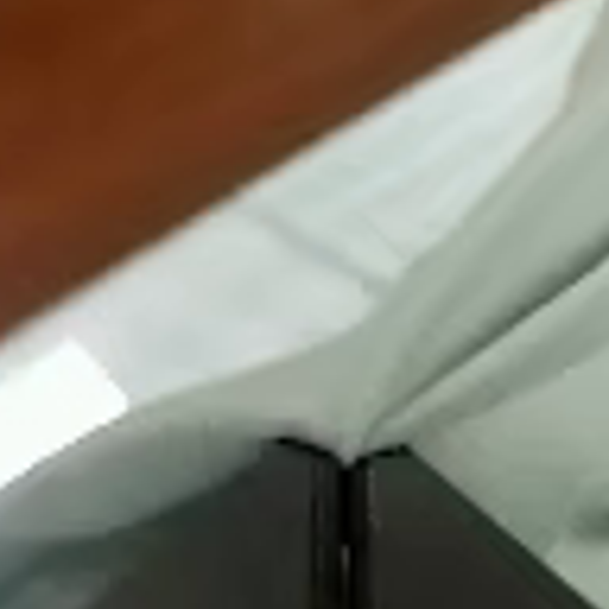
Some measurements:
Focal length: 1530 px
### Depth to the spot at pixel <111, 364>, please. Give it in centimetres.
The spot at pixel <111, 364> sits about 103.3 centimetres away.

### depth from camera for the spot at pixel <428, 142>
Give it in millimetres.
1317 millimetres or so.

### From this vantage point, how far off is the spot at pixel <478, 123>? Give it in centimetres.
It's 135.6 centimetres away.

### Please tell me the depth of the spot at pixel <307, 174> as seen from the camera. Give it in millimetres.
1248 millimetres, roughly.

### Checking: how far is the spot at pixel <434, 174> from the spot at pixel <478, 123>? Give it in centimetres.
approx 10.3 centimetres

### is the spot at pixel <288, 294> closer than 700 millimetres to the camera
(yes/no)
no

